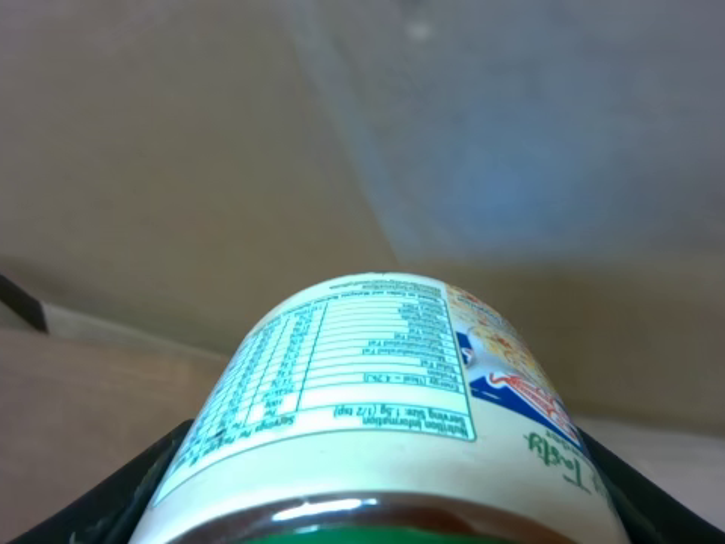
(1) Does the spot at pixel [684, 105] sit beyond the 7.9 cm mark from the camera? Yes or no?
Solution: Yes
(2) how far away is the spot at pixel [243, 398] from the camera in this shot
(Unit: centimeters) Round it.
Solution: I'd say 7 cm.
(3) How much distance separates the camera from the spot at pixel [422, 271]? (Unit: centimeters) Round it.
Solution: Looks like 23 cm.
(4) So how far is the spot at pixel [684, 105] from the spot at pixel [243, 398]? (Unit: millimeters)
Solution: Just about 136 mm.
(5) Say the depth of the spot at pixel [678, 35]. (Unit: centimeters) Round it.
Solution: Somewhere near 12 cm.
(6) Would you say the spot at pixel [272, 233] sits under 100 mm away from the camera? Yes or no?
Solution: No
